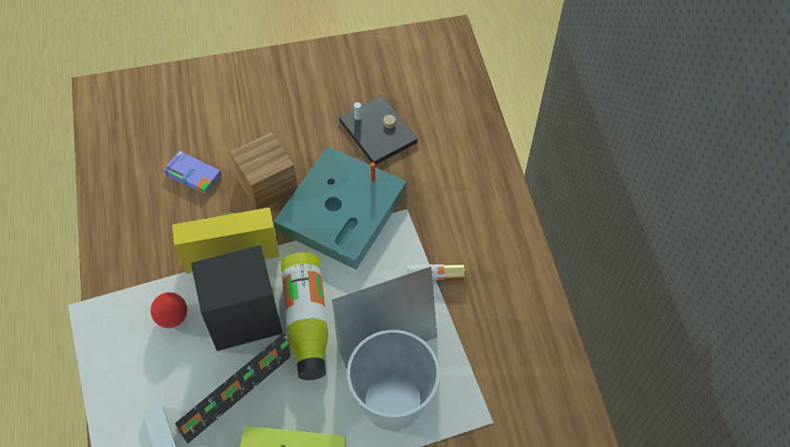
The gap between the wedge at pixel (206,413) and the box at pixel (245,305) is 1.2 cm.
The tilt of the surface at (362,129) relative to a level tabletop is 0 degrees.
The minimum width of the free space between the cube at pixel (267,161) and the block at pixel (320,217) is 0.6 cm.
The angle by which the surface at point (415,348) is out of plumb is 10 degrees.
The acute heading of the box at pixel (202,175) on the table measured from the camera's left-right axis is 29 degrees.
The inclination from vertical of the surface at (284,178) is 0 degrees.
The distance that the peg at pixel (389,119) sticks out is 0.8 cm.
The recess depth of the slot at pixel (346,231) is 0.7 cm.
